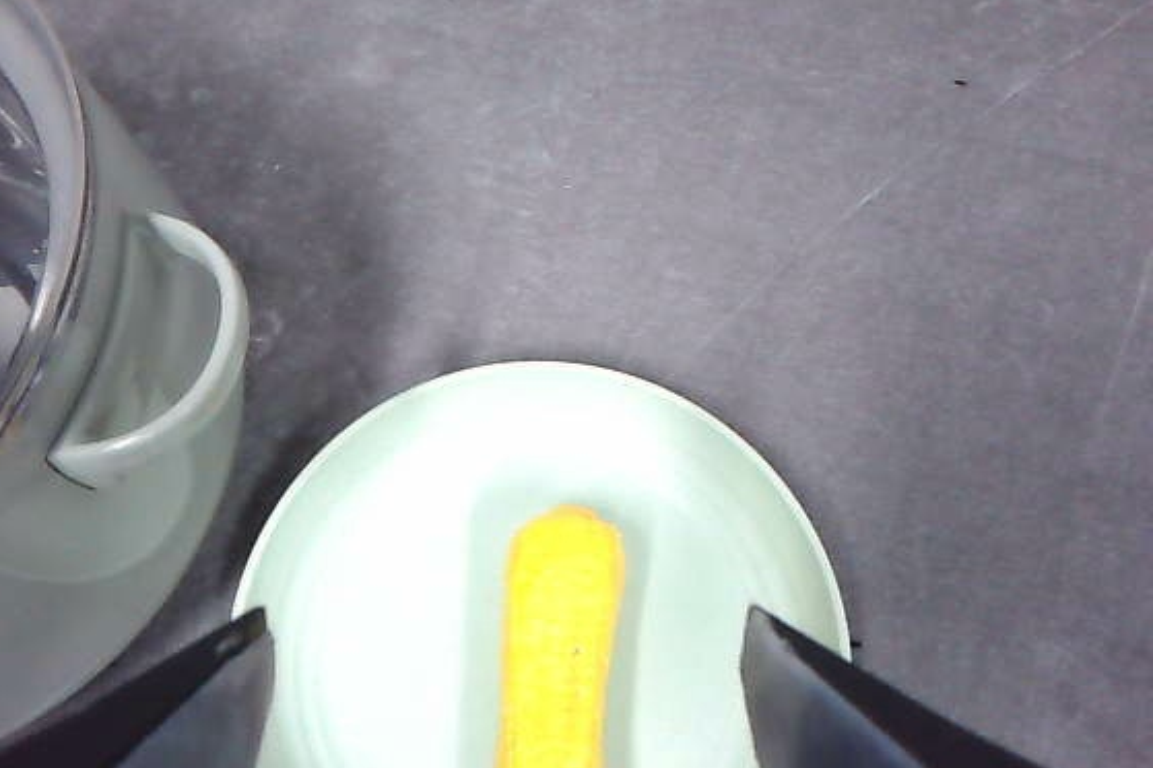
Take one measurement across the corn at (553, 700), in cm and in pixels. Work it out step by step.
Physical size ≈ 3.2 cm
Edges: (500, 696), (605, 704)
Size in pixels = √((605 - 500)² + (704 - 696)²) = 105 px
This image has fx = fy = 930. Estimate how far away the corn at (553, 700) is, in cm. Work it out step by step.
Distance = focal length × physical size / size in pixels = 930 × 3.2 / 105 = 28.3 cm
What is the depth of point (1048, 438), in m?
0.34
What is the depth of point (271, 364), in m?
0.37
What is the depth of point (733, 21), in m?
0.41
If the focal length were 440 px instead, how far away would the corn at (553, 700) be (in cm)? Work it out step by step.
Distance = focal length × physical size / size in pixels = 440 × 3.2 / 105 = 13.4 cm
